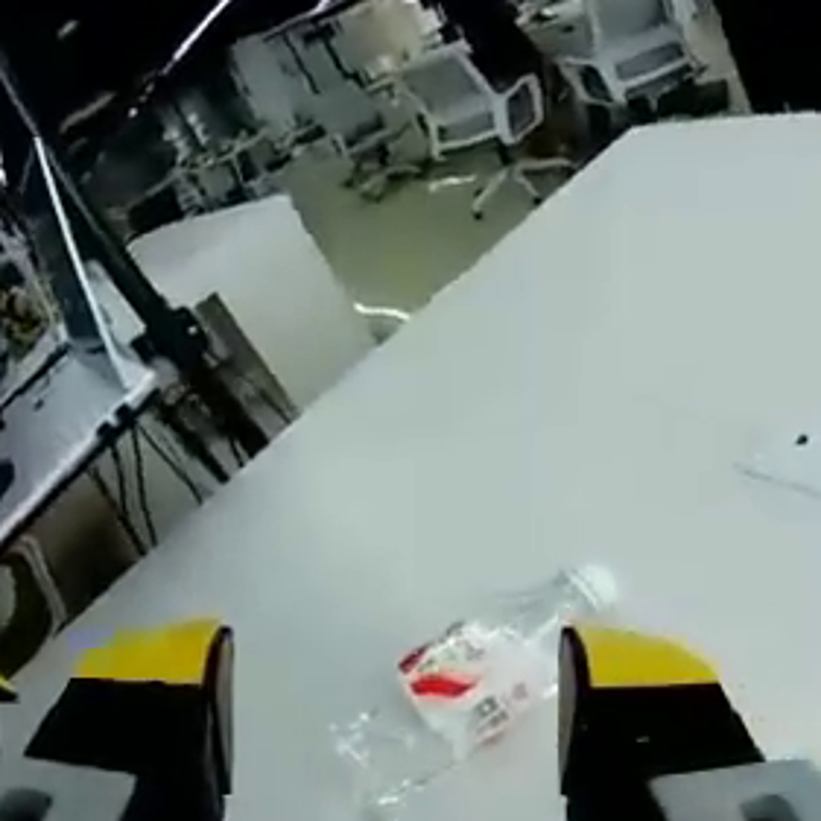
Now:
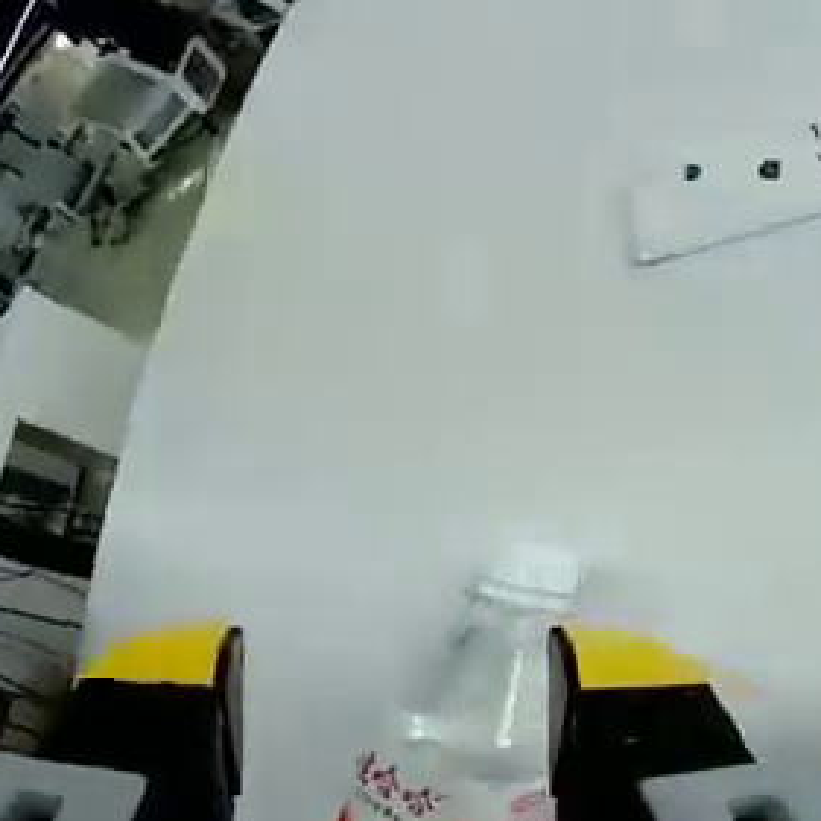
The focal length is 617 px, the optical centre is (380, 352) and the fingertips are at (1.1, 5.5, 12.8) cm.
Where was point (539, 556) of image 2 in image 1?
[600, 576]
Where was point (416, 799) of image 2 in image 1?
[476, 649]
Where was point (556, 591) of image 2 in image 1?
[602, 598]
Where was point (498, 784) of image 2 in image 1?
[522, 655]
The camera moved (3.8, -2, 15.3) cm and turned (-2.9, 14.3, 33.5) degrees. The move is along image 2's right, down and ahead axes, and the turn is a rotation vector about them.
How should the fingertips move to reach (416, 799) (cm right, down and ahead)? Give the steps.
Match in image 1: (476, 649)
Lens distortion: too large to triangulate
Depth ≈ 13.5 cm
Right of the camera ≈ 1.0 cm
Down from the camera ≈ 12.2 cm
From the fingertips = (right, down, depth) − fingertips = (1.0, 12.2, 13.5) − (1.1, 5.5, 12.8) = (-0.1, 6.7, 0.7) cm
Between the fingers? no
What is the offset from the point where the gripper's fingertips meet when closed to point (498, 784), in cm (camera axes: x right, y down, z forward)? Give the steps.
Match in image 1: (522, 655)
Lens distortion: too large to triangulate
Depth ≈ 13.3 cm
Right of the camera ≈ 3.1 cm
Down from the camera ≈ 11.6 cm
From the fingertips = (right, down, depth) − fingertips = (3.1, 11.6, 13.3) − (1.1, 5.5, 12.8) = (2.0, 6.1, 0.5) cm
Between the fingers? no
